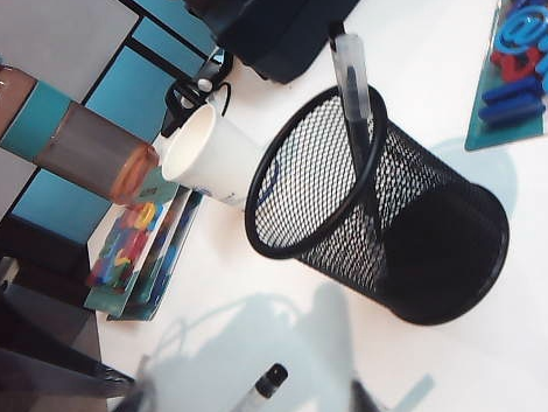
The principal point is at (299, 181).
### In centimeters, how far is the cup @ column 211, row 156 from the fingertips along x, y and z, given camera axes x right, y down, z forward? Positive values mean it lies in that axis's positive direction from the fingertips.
[-5.8, -5.6, 31.0]

